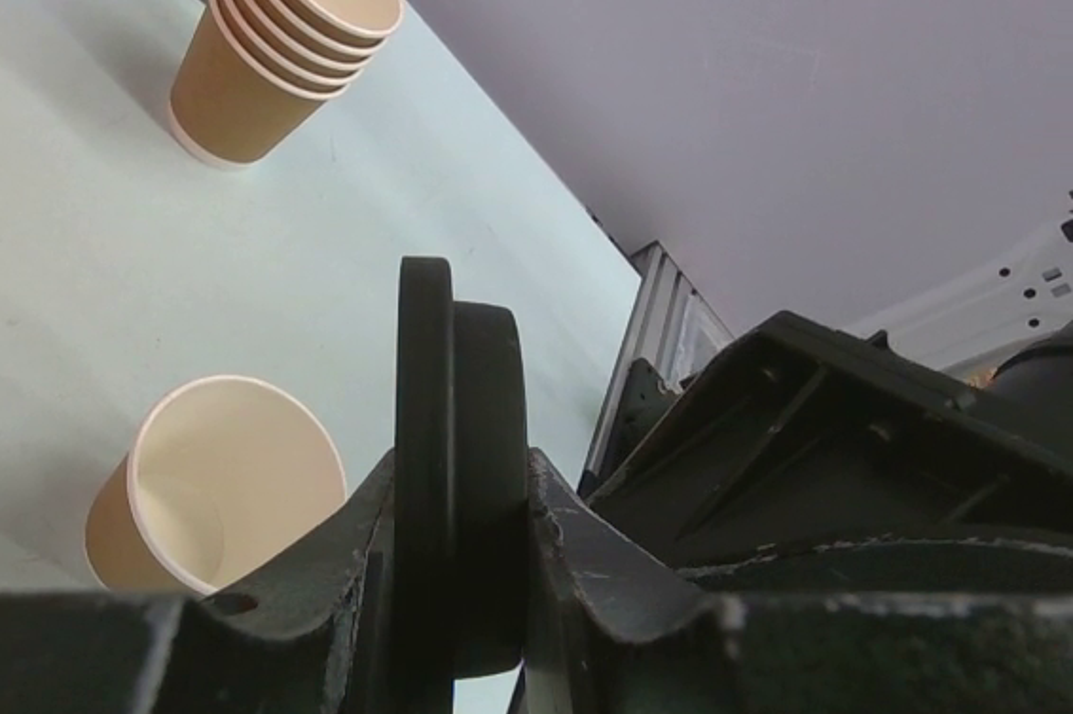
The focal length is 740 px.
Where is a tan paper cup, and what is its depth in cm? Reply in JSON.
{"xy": [232, 474], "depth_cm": 34.2}
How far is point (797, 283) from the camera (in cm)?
83.7
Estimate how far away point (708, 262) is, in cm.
85.5
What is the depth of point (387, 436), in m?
0.461
